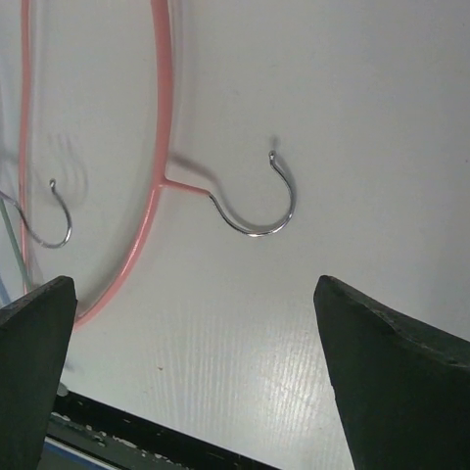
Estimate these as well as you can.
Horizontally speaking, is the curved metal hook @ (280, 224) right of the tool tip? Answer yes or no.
yes
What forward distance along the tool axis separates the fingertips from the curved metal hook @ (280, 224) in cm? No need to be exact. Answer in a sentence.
The gripper's remaining advance to be level with the curved metal hook @ (280, 224) is 8cm.
